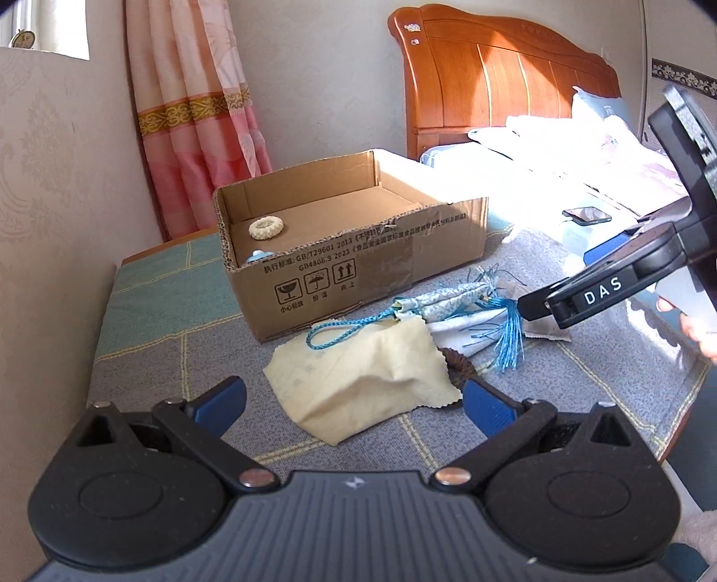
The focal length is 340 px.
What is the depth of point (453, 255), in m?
0.318
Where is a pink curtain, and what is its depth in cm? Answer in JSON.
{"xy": [196, 120], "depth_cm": 65.8}
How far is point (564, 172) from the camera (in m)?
0.861
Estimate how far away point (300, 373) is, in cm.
23.4
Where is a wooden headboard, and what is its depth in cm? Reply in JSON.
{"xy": [493, 75], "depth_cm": 109.0}
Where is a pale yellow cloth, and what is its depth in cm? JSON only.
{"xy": [358, 384], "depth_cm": 20.2}
